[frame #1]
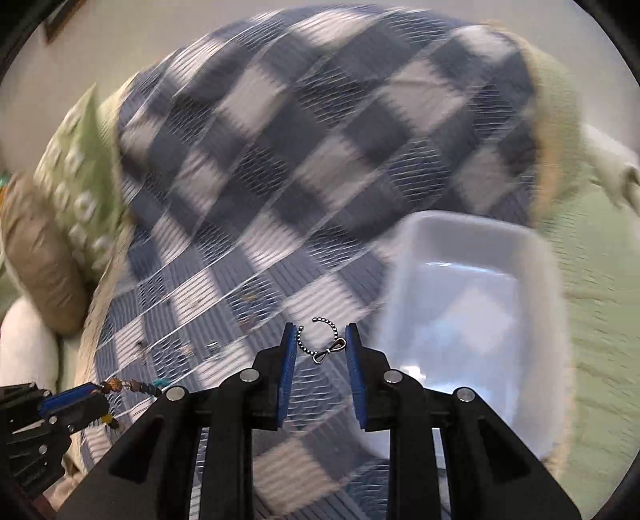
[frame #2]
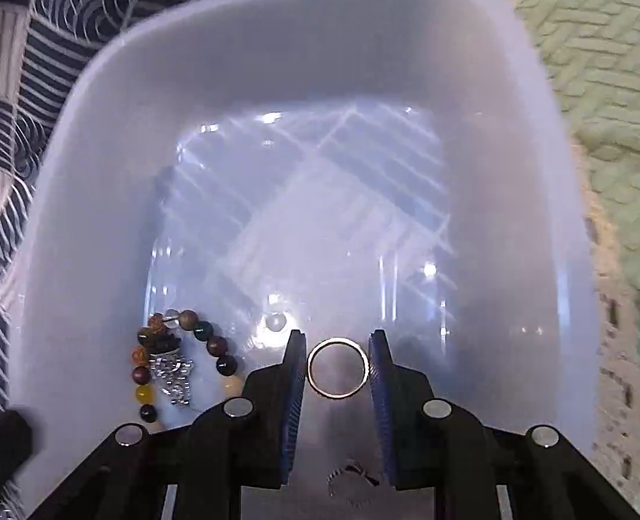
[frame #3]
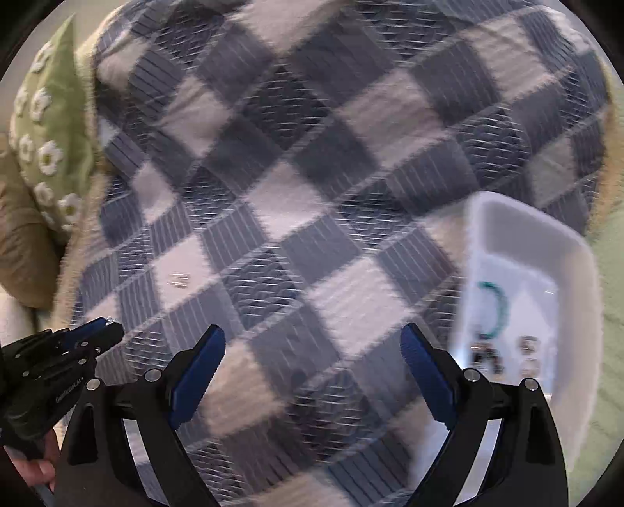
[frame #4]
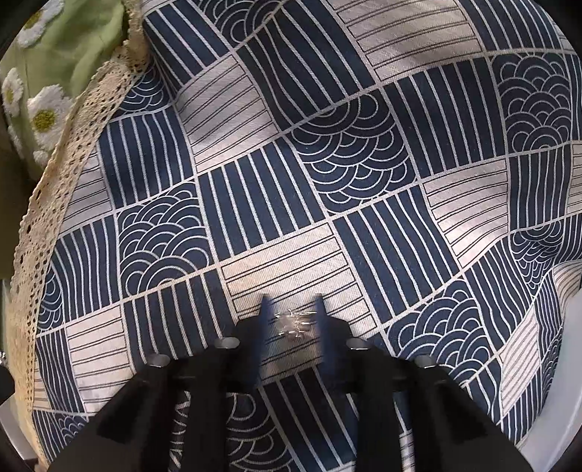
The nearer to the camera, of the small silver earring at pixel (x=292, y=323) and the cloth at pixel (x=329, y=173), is the small silver earring.
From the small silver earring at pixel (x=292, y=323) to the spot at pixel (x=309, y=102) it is 132 mm.
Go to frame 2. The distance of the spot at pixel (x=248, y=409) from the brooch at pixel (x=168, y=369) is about 103 mm.
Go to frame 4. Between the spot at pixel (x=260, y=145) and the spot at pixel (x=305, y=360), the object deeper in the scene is the spot at pixel (x=260, y=145).
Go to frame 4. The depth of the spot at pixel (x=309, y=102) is 127 mm.
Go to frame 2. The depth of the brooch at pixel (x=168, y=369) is 163 mm.
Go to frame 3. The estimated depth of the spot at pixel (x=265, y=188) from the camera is 259 mm.
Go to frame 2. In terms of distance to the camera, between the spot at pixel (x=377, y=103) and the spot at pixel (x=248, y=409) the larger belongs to the spot at pixel (x=377, y=103).
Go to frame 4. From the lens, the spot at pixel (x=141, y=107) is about 127 mm away.
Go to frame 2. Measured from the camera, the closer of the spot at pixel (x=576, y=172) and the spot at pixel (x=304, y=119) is the spot at pixel (x=576, y=172).
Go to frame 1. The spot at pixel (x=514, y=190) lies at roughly 249 mm from the camera.
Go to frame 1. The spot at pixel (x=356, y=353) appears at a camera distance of 92 mm.
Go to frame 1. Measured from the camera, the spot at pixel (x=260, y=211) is 365 mm away.
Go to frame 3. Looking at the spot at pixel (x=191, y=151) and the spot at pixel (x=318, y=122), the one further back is the spot at pixel (x=191, y=151).
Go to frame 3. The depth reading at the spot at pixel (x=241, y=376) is 190 mm.
